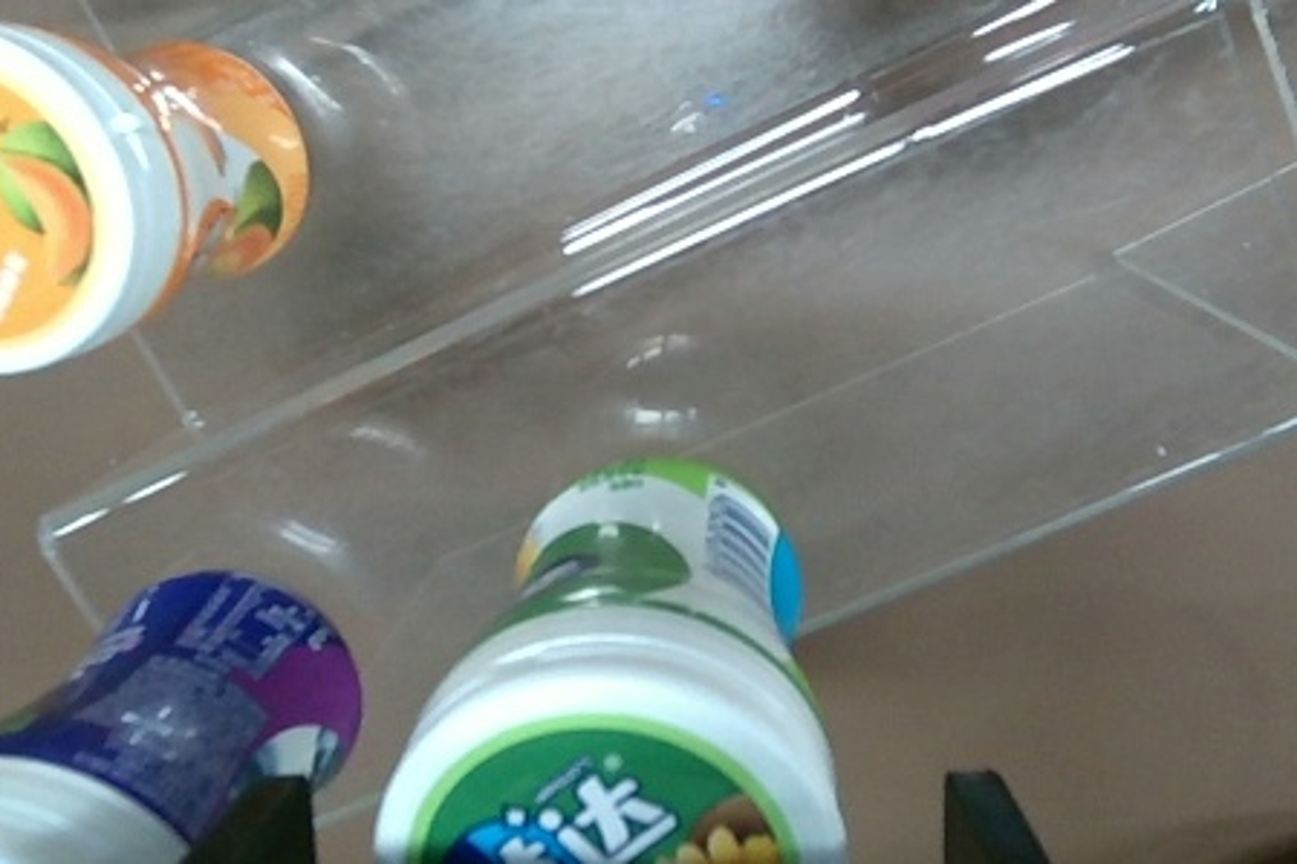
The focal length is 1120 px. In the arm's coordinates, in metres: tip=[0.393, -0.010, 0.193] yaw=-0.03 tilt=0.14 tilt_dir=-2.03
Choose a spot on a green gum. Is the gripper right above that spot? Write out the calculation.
Green gum: pixel (613, 853)
Spot straight below the gripper: (639, 788)
Offset right in the image ~ 0.001 m
Offset up in the image ~ 0.010 m, ignoring height (the point only appears below the landing spot because of the viewpoint)
Image right, in the arm's axes = (cos(yaw), sin(yaw)) = (cos(-0.03), sin(-0.03)) = (1.000, -0.030)
Image up, in the arm's axes = (-sin(yaw), cos(yaw)) = (0.030, 1.000)
Move = offset right * image right + offset up * image up = 0.001 * (1.000, -0.030) + 0.010 * (0.030, 1.000) = (0.001, 0.010) m
Goal = tip + move = (0.393, -0.010) + (0.001, 0.010) = (0.394, 0.000) m
Length of the move = sqrt(0.001**2 + 0.010**2) = 0.010 m
Lined up (within 0.02 m)? 0.010 < 0.02, so yes
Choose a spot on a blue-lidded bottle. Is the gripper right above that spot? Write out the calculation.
Blue-lidded bottle: pixel (64, 824)
Spot straight below the gripper: (639, 788)
Offset right in the image ~ -0.068 m
Offset up in the image ~ 0.008 m, ignoring height (the point only appears below the landing spot because of the viewpoint)
Image right, in the arm's axes = (cos(yaw), sin(yaw)) = (cos(-0.03), sin(-0.03)) = (1.000, -0.030)
Image up, in the arm's axes = (-sin(yaw), cos(yaw)) = (0.030, 1.000)
Move = offset right * image right + offset up * image up = -0.068 * (1.000, -0.030) + 0.008 * (0.030, 1.000) = (-0.068, 0.010) m
Goal = tip + move = (0.393, -0.010) + (-0.068, 0.010) = (0.325, 0.000) m
Length of the move = sqrt((-0.068)**2 + 0.010**2) = 0.069 m
Lined up (within 0.02 m)? 0.069 >= 0.02, so no
